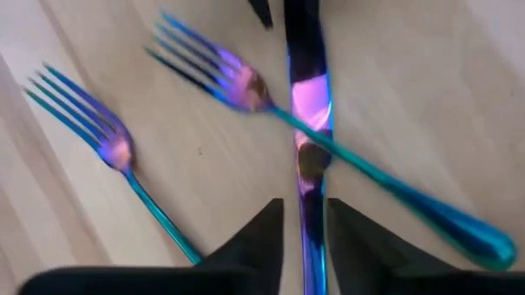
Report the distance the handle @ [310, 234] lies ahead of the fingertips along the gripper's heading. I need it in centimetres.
Roughly 2.4cm.
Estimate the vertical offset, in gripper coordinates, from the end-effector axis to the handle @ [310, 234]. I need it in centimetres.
3.0cm down.
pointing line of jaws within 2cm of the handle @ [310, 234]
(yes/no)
no
